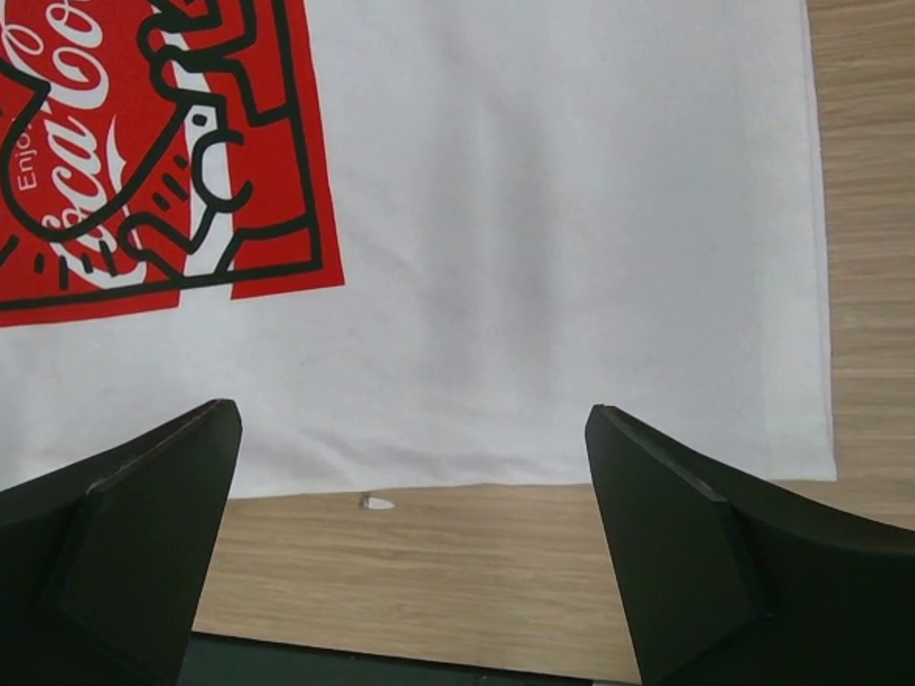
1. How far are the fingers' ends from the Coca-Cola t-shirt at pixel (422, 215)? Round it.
around 17 cm
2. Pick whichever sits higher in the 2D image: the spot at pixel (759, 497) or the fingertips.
the fingertips
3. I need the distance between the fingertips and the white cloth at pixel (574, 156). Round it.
around 18 cm
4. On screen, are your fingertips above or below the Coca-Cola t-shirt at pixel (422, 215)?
below
